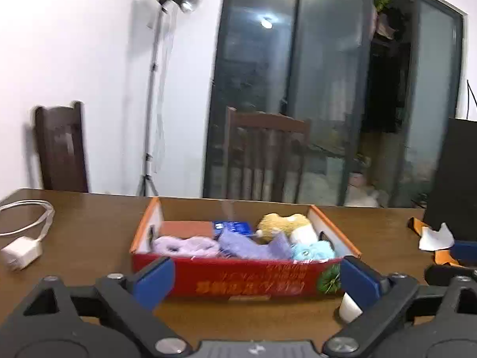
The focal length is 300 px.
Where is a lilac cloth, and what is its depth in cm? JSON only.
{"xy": [183, 245], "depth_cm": 43.9}
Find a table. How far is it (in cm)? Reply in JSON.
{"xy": [102, 212], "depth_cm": 60.8}
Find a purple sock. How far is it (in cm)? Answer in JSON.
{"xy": [247, 246], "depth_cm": 48.1}
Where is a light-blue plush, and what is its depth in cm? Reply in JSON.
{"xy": [312, 250], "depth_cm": 46.8}
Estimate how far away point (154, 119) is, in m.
1.871
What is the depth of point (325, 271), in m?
0.407
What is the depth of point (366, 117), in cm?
247.4
